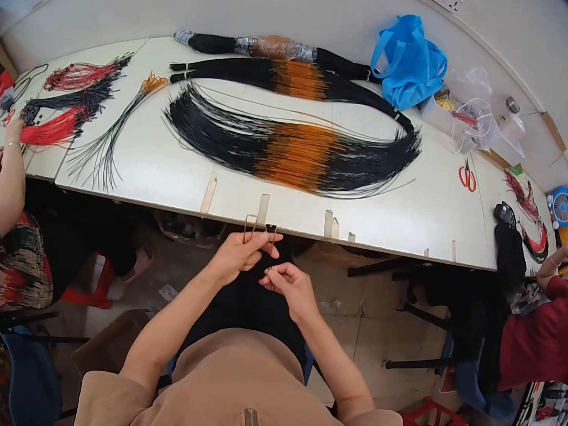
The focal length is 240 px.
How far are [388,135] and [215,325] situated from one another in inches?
26.53

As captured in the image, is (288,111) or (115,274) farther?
(115,274)

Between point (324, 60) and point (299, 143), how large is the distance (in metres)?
0.309

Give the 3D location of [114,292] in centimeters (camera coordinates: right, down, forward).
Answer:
(-83.1, 37.6, 88.5)

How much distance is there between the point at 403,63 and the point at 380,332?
1272 mm

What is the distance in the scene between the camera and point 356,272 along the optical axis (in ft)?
3.955

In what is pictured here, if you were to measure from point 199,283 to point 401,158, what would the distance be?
53.2 cm

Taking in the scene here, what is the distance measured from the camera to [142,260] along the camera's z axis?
3.259ft

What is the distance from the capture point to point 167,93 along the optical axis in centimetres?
48.5

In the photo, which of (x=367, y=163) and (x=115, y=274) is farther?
(x=115, y=274)

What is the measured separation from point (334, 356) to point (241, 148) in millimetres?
433

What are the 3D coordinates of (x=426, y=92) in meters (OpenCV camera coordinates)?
(0.450, -0.387, 0.576)

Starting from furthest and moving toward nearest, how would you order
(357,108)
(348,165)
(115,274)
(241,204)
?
(115,274) > (357,108) > (348,165) > (241,204)

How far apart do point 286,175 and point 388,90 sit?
1.421 feet

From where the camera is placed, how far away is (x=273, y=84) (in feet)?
1.751

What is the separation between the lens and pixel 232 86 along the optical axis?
0.521 meters

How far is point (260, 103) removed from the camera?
1.703 feet

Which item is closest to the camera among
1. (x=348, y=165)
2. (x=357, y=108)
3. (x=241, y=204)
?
(x=241, y=204)

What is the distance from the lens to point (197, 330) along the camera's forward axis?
1.683 ft

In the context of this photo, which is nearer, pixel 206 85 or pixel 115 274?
pixel 206 85

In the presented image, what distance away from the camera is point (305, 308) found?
37.0 cm

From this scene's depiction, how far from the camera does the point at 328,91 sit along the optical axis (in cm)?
55.1

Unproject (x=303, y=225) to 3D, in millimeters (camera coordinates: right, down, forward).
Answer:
(36, 23, 431)
